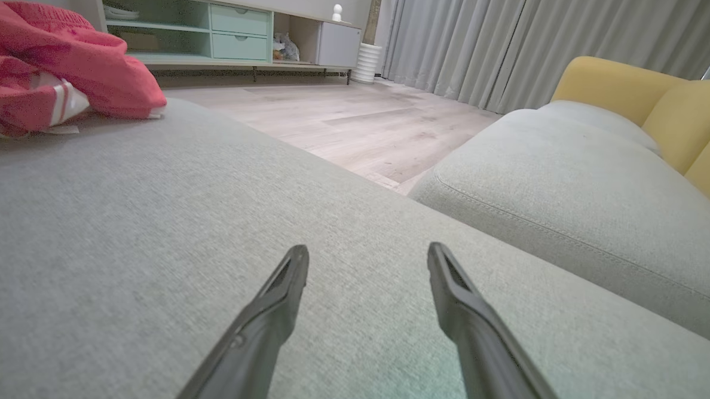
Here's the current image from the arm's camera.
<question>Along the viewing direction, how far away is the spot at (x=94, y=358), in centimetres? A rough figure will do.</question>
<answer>About 10 cm.</answer>
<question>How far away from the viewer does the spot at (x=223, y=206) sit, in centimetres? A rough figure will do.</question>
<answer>About 20 cm.</answer>
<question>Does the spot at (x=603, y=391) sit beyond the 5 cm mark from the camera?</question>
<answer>Yes.</answer>
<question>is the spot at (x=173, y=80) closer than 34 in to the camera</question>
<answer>No.</answer>
